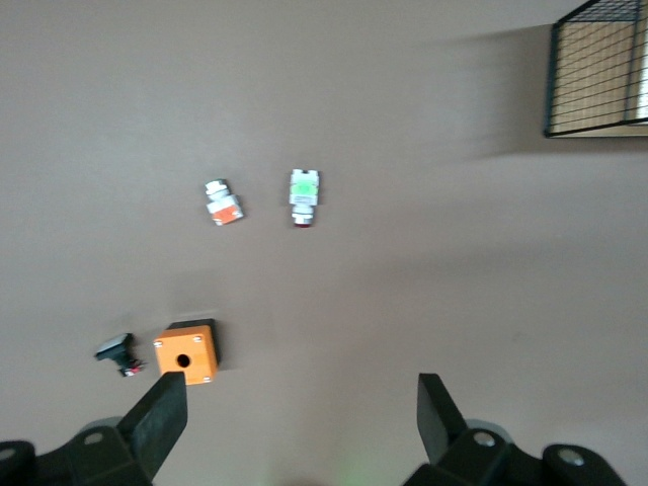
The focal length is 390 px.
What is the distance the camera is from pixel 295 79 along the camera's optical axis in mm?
559

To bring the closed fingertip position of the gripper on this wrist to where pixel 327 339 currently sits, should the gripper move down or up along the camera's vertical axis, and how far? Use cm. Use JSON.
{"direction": "down", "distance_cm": 8.7}

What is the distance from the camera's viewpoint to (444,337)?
2.098 feet

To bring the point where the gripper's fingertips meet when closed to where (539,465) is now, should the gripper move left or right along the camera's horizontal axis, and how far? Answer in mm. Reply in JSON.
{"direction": "right", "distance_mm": 66}

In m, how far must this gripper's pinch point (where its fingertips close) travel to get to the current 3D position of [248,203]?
0.46

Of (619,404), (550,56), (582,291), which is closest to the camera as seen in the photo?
(550,56)

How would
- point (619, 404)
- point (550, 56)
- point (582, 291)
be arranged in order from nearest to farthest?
point (550, 56) < point (582, 291) < point (619, 404)

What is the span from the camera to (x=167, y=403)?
133 millimetres

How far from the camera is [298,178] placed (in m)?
0.56

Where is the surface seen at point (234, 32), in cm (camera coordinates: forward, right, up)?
(54.5, -13.0, 30.0)

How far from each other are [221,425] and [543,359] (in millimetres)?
552

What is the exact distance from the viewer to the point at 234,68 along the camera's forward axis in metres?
0.55

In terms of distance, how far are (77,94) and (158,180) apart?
161 millimetres

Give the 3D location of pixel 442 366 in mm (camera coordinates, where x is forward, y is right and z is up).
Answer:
(649, 192, -197)

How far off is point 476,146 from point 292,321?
390 mm

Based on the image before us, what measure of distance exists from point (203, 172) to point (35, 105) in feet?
0.82

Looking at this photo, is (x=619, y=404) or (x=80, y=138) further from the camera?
(x=619, y=404)

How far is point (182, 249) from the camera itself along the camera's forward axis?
1.970 feet

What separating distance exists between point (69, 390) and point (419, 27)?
2.566ft

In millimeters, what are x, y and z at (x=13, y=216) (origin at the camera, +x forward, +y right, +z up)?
(583, -470, 47)

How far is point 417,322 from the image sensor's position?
63.3 centimetres

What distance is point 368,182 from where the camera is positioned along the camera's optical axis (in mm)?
590

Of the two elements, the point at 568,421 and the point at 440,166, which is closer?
the point at 440,166

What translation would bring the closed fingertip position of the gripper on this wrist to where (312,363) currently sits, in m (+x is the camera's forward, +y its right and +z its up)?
(0.478, -0.014, -0.129)

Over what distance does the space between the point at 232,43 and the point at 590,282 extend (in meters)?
0.66

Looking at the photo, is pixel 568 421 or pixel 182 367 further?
pixel 568 421

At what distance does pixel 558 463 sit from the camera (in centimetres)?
9.4
